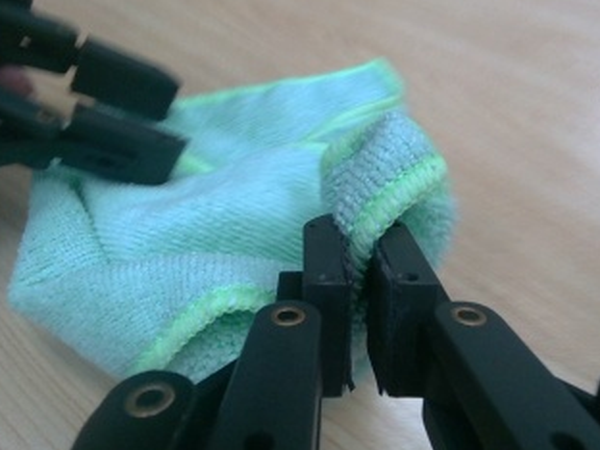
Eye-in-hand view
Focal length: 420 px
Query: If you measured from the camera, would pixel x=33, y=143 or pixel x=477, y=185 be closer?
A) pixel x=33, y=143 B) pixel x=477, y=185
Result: A) pixel x=33, y=143
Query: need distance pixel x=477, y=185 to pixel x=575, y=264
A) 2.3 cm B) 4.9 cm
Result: B) 4.9 cm
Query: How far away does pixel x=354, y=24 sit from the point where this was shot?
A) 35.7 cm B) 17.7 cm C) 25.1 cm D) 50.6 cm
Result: C) 25.1 cm
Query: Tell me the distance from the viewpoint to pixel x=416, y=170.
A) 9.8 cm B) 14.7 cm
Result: A) 9.8 cm
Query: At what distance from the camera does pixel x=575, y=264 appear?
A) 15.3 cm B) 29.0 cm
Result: A) 15.3 cm
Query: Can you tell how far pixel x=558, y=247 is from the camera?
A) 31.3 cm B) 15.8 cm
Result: B) 15.8 cm
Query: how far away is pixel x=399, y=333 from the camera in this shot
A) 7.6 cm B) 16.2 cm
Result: A) 7.6 cm
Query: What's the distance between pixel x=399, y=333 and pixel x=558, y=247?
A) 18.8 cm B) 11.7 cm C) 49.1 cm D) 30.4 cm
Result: B) 11.7 cm
